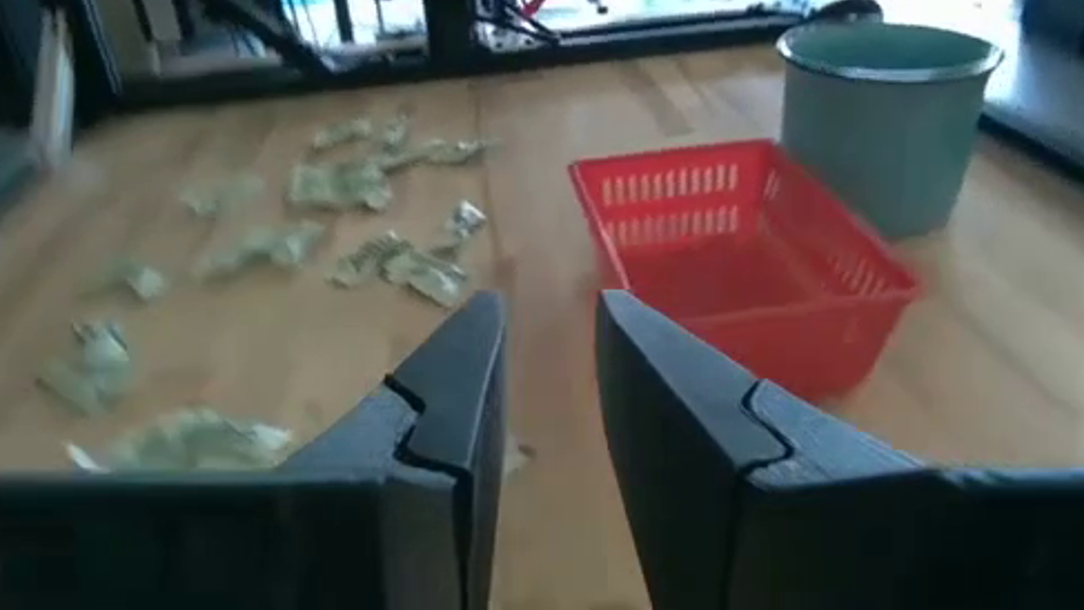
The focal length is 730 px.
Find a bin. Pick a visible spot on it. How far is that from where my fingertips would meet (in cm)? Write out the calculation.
Where the fingertips would meet: pixel (567, 329), depth ≈ 10.9 cm
Bin: pixel (884, 87), depth ≈ 35.7 cm
Forward = object depth - fingertip depth = 35.7 - 10.9 = 24.8 cm
Right of the fingertips ≈ 18.2 cm
Down from the fingertips ≈ -7.7 cm
Distance = √(forward² + right² + down²) = √(24.8² + 18.2² + (-7.7)²) = 31.7 cm
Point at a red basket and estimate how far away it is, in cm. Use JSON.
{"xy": [731, 241], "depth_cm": 40.4}
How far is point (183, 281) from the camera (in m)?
0.430
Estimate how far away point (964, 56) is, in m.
0.396
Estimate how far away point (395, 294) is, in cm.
39.8
